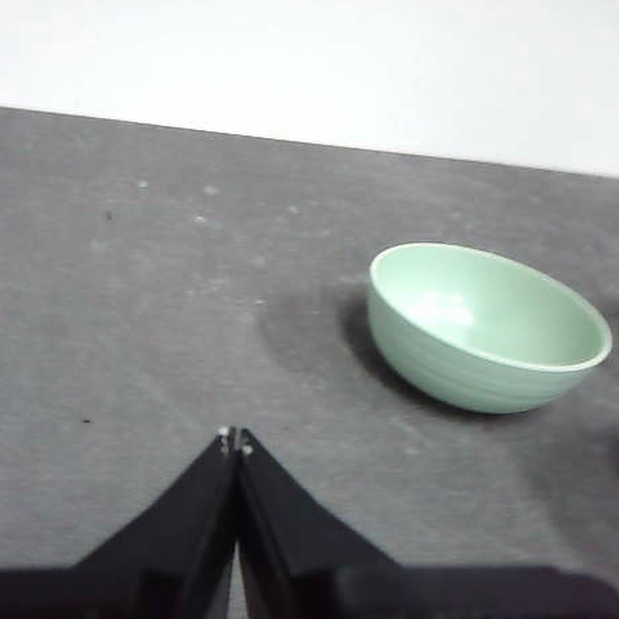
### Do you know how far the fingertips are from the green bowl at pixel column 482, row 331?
32.6 cm

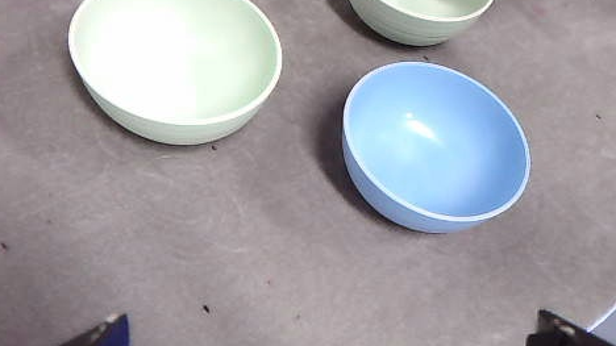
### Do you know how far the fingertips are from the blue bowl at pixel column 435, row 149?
35.2 cm

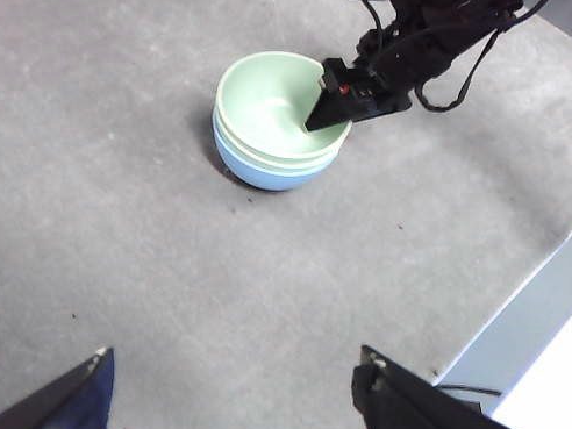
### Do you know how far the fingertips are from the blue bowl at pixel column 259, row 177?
41.8 cm

